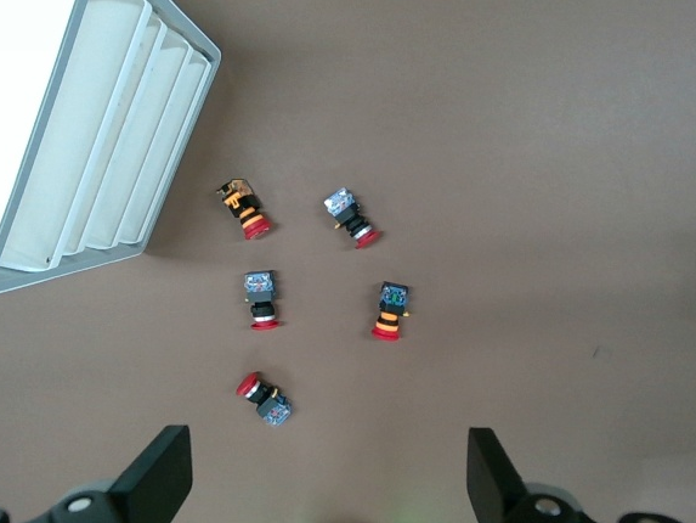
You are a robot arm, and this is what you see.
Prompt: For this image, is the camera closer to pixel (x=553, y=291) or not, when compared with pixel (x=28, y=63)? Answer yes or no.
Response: no

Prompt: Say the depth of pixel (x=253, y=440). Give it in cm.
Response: 68.4 cm

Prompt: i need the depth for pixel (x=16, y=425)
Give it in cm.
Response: 68.8 cm

